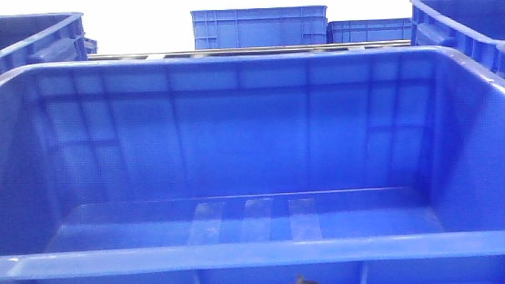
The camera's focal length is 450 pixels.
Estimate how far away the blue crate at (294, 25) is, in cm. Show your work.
Real size ~ 40.9 cm
Opposite edges: (194, 30), (325, 24)
Size in pixels = sqrt((325 - 194)**2 + (30 - 24)**2) = 131 px
Depth = focal length * real size / size in pixels = 450 * 40.9 / 131 = 140.5 cm
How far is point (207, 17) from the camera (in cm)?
138.8
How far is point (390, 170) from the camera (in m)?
0.51
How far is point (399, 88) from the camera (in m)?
0.46
